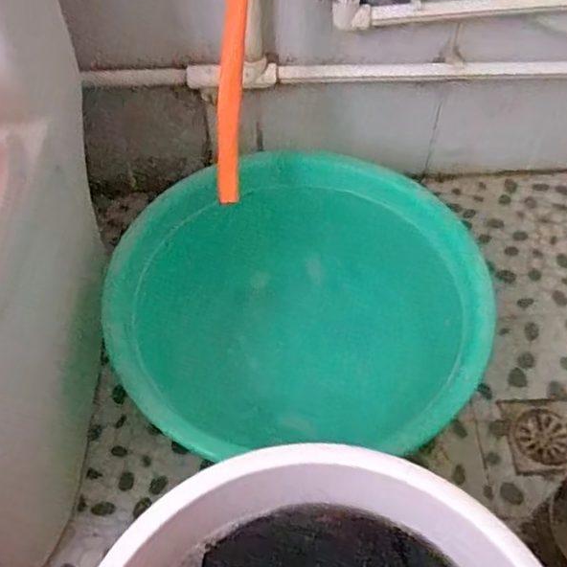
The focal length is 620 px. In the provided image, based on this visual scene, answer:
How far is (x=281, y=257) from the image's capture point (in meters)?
0.848

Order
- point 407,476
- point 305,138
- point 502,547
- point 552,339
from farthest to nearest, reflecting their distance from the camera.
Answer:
1. point 305,138
2. point 552,339
3. point 407,476
4. point 502,547

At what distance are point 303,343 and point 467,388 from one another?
0.211 metres

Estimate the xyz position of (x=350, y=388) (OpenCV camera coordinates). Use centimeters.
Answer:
(8.2, 12.9, 76.2)

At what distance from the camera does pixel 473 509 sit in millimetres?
456

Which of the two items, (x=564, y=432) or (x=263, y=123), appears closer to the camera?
(x=564, y=432)

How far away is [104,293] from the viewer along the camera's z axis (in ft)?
2.520

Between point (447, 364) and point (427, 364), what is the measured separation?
2.4 cm

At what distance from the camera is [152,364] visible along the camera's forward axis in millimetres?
741

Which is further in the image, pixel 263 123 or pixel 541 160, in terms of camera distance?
pixel 541 160

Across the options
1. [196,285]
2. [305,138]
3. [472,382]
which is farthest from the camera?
[305,138]

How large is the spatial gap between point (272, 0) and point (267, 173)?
238 millimetres

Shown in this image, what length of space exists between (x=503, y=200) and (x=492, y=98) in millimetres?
192

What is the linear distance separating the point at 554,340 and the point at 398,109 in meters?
0.434

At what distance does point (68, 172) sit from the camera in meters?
0.750

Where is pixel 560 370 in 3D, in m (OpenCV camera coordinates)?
(0.402, 0.126, 0.907)

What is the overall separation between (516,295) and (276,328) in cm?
41.8

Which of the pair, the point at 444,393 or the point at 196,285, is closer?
the point at 444,393

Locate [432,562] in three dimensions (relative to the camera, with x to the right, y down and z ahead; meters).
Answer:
(0.113, 0.212, 0.473)

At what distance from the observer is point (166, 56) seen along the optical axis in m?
0.920

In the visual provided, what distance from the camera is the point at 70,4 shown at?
0.851m

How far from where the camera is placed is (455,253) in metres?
0.815

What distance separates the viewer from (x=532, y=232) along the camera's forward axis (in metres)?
1.069
